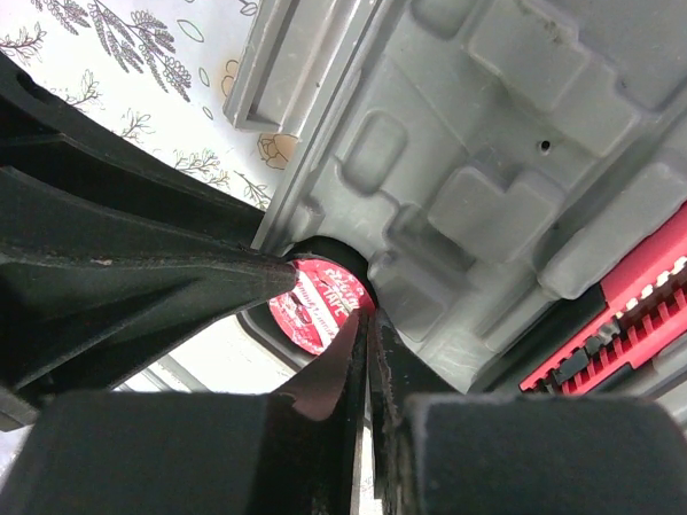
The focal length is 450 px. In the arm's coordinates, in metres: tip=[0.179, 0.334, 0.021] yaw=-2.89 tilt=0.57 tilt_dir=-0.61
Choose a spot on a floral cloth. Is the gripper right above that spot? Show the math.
Floral cloth: at (143, 54)
Going straight down, the gripper lands at: (378, 305)
Offset right in the image ≈ -0.095 m
Offset up in the image ≈ 0.079 m
Image right, in the arm's axes = (cos(yaw), sin(yaw)) = (cos(-2.89), sin(-2.89)) = (-0.969, -0.249)
Image up, in the arm's axes = (-sin(yaw), cos(yaw)) = (0.249, -0.969)
Move = offset right × image right + offset up × image up = -0.095 × (-0.969, -0.249) + 0.079 × (0.249, -0.969) = (0.112, -0.053) m
New position = tip + move = (0.179, 0.334) + (0.112, -0.053) = (0.291, 0.281) m
Length of the move = √(0.112² + (-0.053)²) = 0.124 m
Lined up (within 0.02 m)? 0.124 ≥ 0.02, so no
